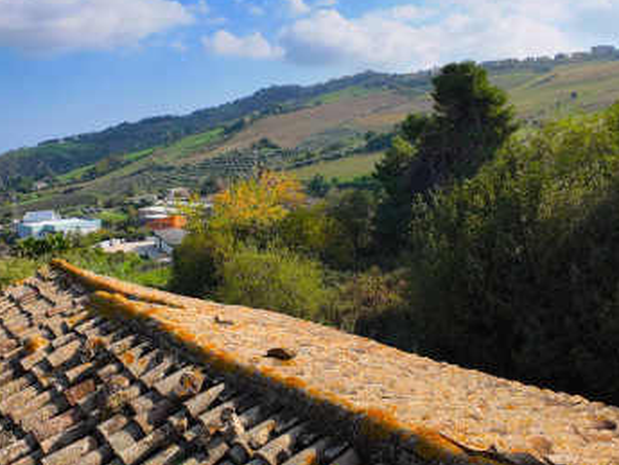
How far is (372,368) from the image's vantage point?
6509mm

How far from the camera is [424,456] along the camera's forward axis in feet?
11.3

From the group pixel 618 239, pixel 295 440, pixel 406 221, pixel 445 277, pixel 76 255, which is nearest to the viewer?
pixel 295 440

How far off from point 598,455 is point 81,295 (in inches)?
242

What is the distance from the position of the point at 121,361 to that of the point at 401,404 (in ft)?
8.30

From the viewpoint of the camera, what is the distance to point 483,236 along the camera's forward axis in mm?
17406

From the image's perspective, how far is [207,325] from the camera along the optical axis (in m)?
6.66

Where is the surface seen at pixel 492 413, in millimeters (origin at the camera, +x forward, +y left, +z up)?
(5441, -1545, -1531)

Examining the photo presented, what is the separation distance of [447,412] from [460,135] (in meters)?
36.1

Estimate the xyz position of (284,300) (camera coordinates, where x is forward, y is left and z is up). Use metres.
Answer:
(23.78, 0.99, -2.58)

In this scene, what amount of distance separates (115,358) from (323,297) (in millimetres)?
19737

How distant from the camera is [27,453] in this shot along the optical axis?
183 inches

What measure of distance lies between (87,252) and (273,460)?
28.7 m

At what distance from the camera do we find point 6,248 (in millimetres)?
67369

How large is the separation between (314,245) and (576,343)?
23.6 metres

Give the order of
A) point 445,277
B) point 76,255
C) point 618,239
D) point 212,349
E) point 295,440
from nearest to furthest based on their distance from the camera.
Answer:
1. point 295,440
2. point 212,349
3. point 618,239
4. point 445,277
5. point 76,255

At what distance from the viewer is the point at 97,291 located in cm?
785

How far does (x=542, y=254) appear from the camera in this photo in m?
15.7

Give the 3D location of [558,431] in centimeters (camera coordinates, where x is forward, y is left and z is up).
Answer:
(527, -203, -162)

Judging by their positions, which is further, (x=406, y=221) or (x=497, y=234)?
(x=406, y=221)

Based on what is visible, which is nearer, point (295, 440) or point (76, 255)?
point (295, 440)

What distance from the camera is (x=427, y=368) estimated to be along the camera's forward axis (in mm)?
7653
